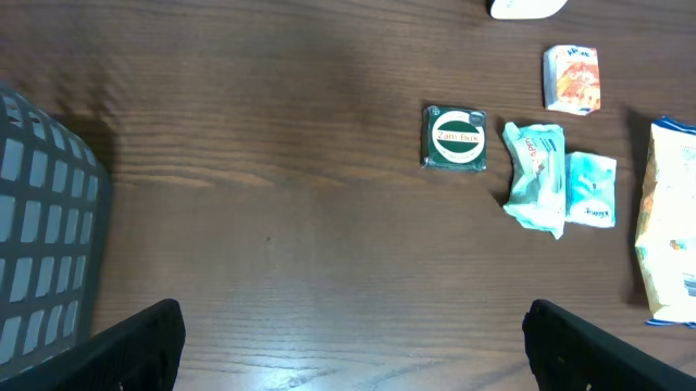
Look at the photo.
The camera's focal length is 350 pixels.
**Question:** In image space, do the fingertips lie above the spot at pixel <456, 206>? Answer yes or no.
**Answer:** No.

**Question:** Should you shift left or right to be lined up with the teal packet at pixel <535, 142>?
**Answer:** I'd say right.

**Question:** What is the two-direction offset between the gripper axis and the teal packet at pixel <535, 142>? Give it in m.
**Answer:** You'd move 0.194 m right and 0.039 m down.

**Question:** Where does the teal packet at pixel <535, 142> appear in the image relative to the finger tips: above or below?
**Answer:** In the image, the teal packet at pixel <535, 142> is above the finger tips.

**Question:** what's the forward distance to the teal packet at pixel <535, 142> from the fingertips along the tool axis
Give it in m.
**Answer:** The teal packet at pixel <535, 142>: 0.286 m.

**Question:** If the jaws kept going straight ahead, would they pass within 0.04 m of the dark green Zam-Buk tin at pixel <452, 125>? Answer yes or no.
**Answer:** No.

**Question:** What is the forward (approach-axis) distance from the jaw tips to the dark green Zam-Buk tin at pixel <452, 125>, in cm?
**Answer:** 28.9 cm forward.

